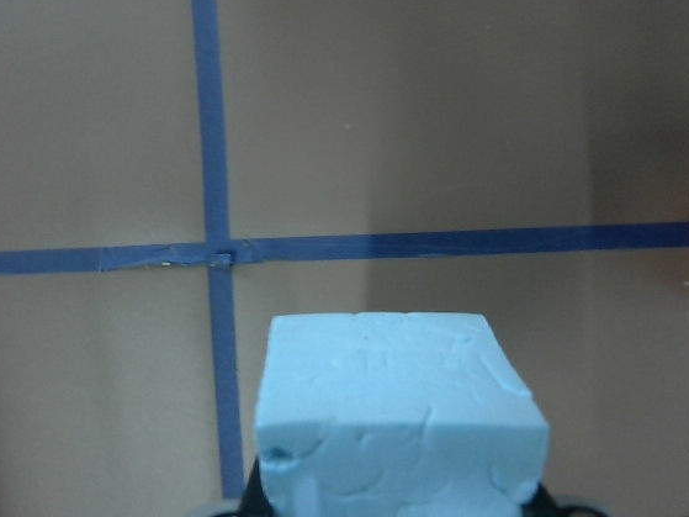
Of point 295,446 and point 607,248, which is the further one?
point 607,248

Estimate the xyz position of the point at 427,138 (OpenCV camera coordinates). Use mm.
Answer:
(32, -47, 223)

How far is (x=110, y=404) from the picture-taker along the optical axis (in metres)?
0.239

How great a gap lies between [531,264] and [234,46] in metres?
0.145

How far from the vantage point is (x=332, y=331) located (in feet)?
0.487

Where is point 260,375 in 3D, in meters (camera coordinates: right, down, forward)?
(-0.035, 0.048, 0.235)

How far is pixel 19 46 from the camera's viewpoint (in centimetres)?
22.6

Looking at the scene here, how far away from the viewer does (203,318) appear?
23.4 cm

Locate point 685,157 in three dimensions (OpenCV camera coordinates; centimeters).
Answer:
(13.2, -3.9, 21.9)

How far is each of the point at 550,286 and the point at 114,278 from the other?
0.579ft

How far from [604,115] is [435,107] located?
65 mm

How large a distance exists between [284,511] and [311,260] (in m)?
0.125

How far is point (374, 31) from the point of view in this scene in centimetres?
21.9

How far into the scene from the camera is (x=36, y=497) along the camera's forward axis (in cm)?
24.5

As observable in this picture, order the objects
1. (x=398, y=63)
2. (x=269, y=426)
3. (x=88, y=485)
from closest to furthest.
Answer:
(x=269, y=426), (x=398, y=63), (x=88, y=485)

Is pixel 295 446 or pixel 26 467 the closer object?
pixel 295 446

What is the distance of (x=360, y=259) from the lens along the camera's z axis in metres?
0.229

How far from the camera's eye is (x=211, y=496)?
0.792 ft

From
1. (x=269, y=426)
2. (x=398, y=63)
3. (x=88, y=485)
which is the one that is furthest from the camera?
(x=88, y=485)

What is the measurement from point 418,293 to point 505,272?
0.036m

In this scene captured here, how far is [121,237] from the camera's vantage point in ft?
0.760

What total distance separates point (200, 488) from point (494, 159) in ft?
0.597

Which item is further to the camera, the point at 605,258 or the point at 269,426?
the point at 605,258
